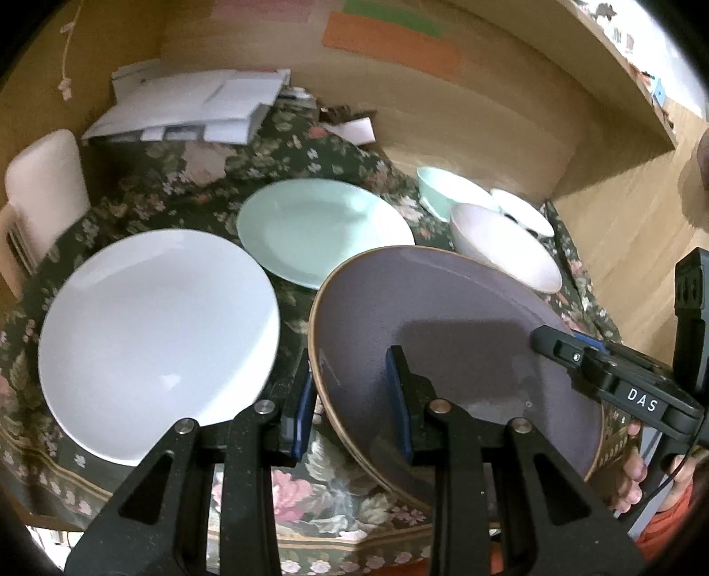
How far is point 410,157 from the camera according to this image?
416 millimetres

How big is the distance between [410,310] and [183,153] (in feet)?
0.894

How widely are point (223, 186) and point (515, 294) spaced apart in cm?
31.9

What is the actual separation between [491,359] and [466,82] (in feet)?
1.345

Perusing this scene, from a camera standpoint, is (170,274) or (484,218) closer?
(170,274)

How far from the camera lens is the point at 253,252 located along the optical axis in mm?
222

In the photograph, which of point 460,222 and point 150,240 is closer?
point 150,240

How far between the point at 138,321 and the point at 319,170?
0.828 feet

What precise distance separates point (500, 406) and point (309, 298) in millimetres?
158

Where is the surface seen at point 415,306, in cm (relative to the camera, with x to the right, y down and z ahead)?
(3.8, 1.3, 16.5)

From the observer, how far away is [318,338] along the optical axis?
11.5 centimetres

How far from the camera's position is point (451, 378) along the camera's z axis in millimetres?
138

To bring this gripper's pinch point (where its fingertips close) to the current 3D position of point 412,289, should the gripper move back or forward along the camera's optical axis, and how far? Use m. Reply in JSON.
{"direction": "forward", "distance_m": 0.042}

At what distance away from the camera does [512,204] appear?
1.496 feet

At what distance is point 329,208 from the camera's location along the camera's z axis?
31.8 cm

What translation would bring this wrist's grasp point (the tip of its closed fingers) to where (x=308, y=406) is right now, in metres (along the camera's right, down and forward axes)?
(-0.015, 0.006, -0.045)

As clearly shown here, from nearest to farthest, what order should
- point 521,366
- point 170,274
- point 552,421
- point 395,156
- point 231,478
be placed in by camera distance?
point 231,478
point 552,421
point 521,366
point 170,274
point 395,156

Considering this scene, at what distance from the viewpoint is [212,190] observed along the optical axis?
276 millimetres

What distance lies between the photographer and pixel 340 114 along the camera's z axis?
299 millimetres

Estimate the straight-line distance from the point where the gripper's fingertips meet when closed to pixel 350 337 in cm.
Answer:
1.0

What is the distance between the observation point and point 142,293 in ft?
0.556

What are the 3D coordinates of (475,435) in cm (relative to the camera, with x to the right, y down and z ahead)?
(3.3, 4.1, 6.1)

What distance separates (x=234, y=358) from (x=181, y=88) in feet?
0.931

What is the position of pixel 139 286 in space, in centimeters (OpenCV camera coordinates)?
(-17.5, 0.1, 17.1)

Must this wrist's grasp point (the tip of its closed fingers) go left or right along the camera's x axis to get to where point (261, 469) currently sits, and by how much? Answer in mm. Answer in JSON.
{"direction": "left", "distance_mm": 23}

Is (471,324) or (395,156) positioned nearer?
(471,324)

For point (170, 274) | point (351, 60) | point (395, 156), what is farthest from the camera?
point (395, 156)
